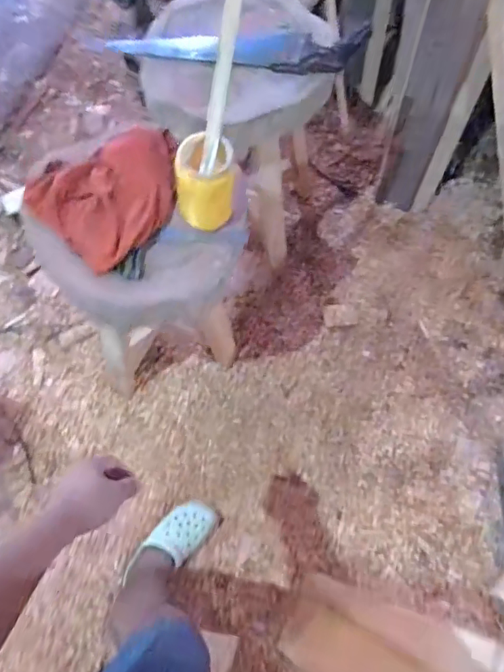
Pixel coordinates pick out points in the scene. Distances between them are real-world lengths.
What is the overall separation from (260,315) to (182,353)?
25.2cm

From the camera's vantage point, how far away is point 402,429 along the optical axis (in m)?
1.404

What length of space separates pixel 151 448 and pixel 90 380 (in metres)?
0.253

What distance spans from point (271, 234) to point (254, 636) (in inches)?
41.38

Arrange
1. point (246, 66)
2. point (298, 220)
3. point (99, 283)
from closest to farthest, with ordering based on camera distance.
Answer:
point (99, 283) < point (246, 66) < point (298, 220)

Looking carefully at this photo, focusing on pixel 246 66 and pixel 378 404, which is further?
pixel 378 404

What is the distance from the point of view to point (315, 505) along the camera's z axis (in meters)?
1.314

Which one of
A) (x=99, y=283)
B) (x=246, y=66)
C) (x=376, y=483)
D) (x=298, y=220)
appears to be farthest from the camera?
(x=298, y=220)

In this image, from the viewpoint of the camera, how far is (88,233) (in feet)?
2.863

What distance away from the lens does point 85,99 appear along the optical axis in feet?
5.883

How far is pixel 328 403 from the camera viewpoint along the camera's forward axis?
4.655 feet

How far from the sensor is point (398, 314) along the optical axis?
5.097 ft

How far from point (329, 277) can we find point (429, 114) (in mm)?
544

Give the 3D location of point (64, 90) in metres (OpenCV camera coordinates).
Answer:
(-0.653, -0.850, 1.807)

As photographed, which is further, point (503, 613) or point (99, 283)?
point (503, 613)

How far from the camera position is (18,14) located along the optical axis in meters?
2.189

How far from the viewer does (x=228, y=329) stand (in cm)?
145.2

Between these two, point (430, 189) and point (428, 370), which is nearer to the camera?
point (428, 370)

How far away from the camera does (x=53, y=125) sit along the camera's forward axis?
1744 millimetres

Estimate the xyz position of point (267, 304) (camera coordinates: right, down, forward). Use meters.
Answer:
(0.045, -0.093, 1.521)

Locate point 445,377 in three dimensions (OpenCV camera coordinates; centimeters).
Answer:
(54.7, 11.8, 146.4)

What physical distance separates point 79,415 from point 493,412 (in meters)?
1.140

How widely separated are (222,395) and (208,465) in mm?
195
